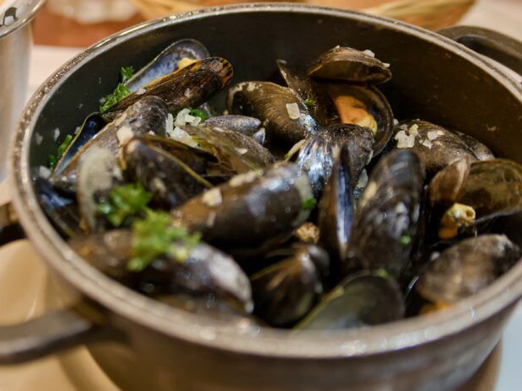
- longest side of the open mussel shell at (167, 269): 1.9 inches
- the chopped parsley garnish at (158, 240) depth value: 8.3 inches
